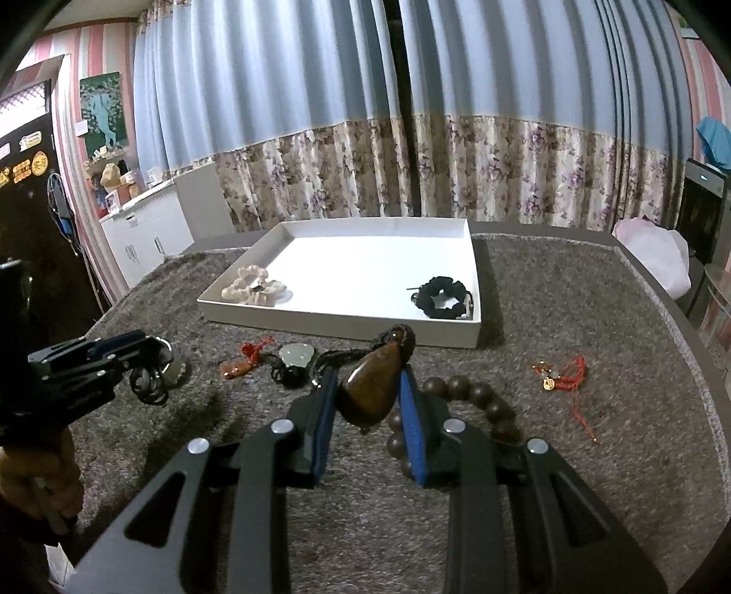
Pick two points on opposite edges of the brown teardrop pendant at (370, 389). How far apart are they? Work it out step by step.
Physical size ≈ 3.5 cm
Edge pixels: (345, 419), (400, 357)
Size in pixels = √((400 − 345)² + (419 − 357)²) = 83 px
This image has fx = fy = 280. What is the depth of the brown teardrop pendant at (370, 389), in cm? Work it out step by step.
Depth = focal length × physical size ÷ size in pixels = 280 × 3.5 ÷ 83 = 11.8 cm
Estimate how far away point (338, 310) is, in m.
0.321
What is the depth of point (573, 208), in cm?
123.5
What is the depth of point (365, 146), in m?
1.353
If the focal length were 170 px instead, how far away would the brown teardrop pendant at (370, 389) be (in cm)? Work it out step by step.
Depth = focal length × physical size ÷ size in pixels = 170 × 3.5 ÷ 83 = 7.2 cm
